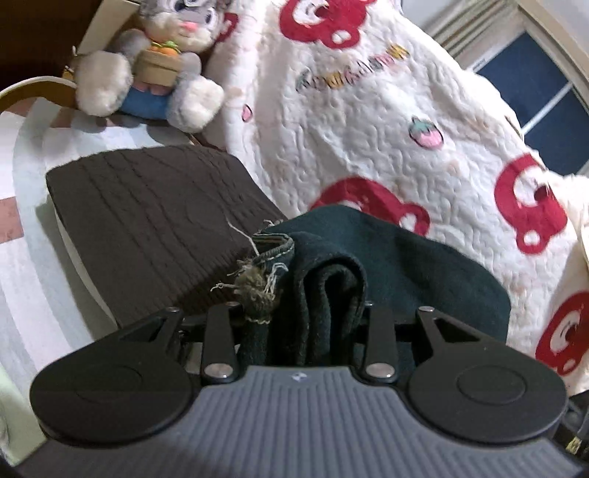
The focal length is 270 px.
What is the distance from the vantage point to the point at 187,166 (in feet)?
1.169

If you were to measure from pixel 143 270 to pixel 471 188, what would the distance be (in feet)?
1.706

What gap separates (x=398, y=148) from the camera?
0.471 meters

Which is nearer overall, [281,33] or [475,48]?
[281,33]

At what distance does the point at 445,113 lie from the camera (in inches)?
17.61

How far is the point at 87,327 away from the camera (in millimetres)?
232

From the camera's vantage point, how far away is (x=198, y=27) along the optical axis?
0.405m

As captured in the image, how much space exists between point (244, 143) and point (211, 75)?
188 millimetres

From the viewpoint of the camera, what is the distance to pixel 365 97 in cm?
47.8

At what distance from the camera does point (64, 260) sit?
0.819 feet

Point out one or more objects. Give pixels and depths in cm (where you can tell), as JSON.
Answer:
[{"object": "plush rabbit", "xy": [158, 63], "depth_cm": 37.0}, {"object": "brown knitted garment", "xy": [155, 221], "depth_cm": 26.7}, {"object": "striped blanket", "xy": [30, 257]}, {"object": "dark green garment", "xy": [387, 257]}, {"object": "frayed hem", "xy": [258, 283]}]

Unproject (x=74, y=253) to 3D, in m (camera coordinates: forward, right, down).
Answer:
(0.235, -0.252, 0.028)

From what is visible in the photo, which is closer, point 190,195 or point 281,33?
point 190,195

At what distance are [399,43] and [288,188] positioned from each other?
1.312ft

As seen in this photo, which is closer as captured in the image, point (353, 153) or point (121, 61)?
point (121, 61)

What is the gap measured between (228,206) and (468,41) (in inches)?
97.06

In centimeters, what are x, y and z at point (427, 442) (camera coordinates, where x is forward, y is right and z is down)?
(3.7, 2.5, 4.2)

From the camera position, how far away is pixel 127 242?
0.757ft
